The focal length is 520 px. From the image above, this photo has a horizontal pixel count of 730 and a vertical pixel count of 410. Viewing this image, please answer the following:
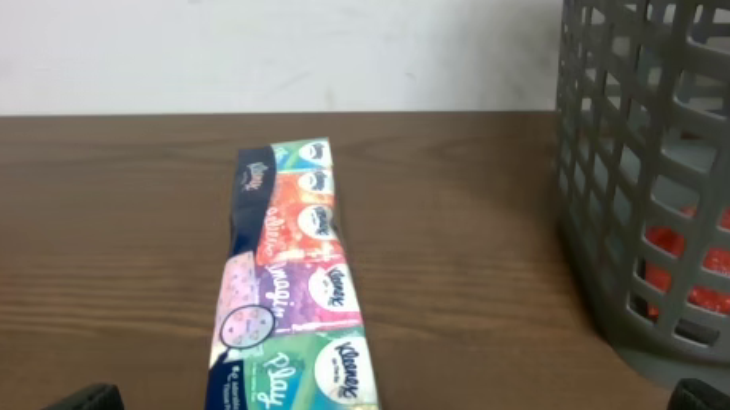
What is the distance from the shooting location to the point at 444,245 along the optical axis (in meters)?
0.389

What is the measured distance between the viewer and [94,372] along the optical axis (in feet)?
0.960

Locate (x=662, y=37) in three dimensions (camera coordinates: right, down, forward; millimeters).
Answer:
(115, -65, 201)

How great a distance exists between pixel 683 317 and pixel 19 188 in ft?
1.747

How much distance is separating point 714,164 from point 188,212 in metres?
0.373

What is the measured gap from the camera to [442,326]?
12.50 inches

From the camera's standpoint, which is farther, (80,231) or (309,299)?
(80,231)

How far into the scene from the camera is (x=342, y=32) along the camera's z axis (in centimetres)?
56.7

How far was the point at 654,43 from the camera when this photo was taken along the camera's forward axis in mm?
208

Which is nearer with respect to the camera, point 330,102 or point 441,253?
point 441,253

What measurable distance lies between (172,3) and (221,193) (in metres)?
0.236

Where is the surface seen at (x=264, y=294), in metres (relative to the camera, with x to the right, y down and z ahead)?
(-0.051, 0.046, 0.263)

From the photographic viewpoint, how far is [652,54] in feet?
0.698

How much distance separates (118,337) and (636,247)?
29.7cm

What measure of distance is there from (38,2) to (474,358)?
0.579 metres

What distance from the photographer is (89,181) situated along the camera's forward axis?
485 millimetres

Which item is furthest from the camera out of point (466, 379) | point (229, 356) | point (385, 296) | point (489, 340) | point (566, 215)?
point (566, 215)

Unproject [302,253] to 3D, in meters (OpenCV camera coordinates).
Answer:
(-0.034, 0.027, 0.287)

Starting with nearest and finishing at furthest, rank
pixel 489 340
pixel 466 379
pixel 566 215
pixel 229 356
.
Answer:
pixel 229 356 → pixel 466 379 → pixel 489 340 → pixel 566 215

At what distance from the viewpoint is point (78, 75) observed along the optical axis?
1.977 ft

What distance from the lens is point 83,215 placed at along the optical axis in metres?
0.437

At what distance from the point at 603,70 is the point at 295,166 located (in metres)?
0.211

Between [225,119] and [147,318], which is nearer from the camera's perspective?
[147,318]
